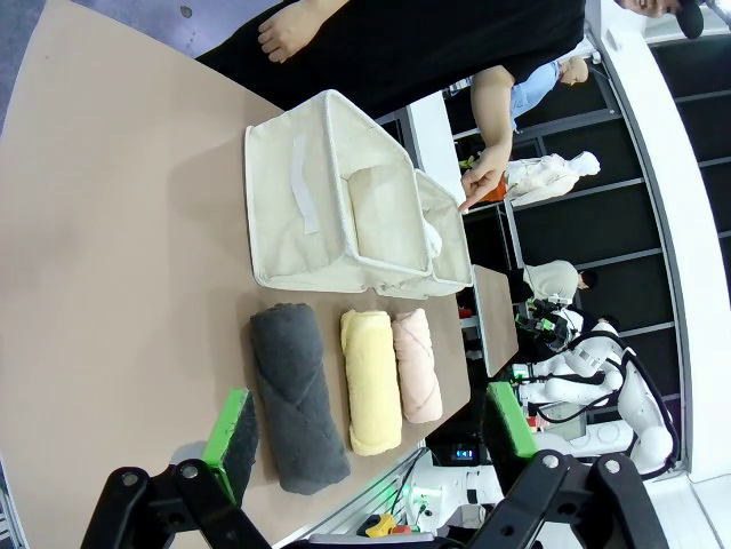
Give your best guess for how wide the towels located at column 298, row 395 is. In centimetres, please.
7.7

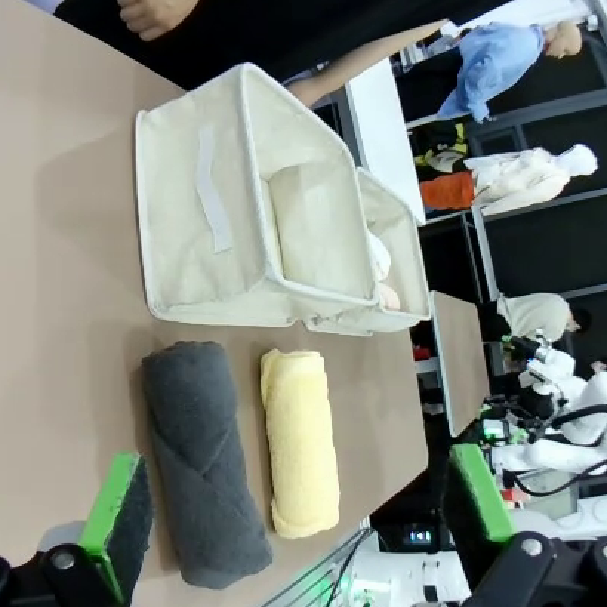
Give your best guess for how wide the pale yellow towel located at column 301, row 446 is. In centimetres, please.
7.3

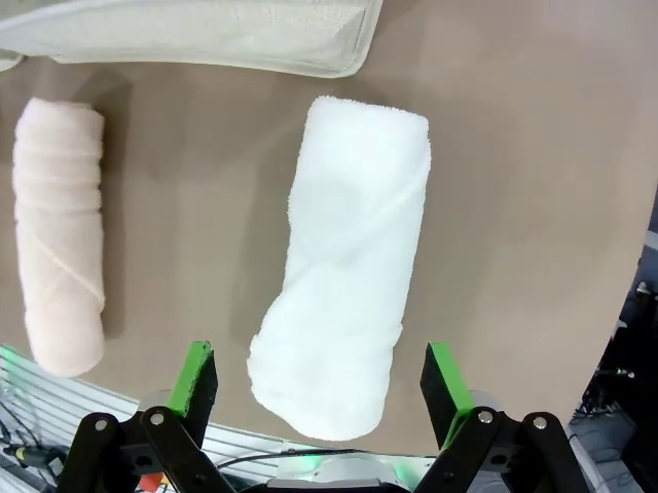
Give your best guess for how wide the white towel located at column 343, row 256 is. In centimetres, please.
7.4

